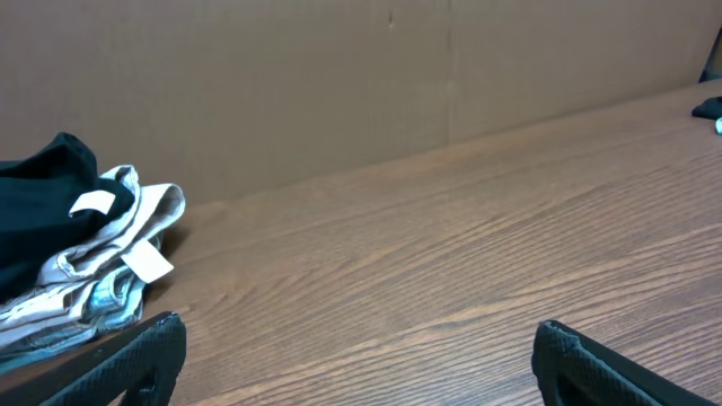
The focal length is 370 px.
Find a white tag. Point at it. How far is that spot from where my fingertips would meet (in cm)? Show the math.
Where the fingertips would meet: pixel (358, 334), depth ≈ 9.5 cm
White tag: pixel (143, 259), depth ≈ 39.5 cm
Ahead = object depth - fingertip depth = 39.5 - 9.5 = 30.0 cm
Right of the fingertips ≈ -23.6 cm
Down from the fingertips ≈ 2.7 cm
Total distance = √(ahead² + right² + down²) = √(30.0² + (-23.6)² + 2.7²) = 38.3 cm
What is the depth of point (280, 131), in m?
0.578
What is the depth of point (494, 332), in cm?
30.2
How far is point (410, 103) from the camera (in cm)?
62.2
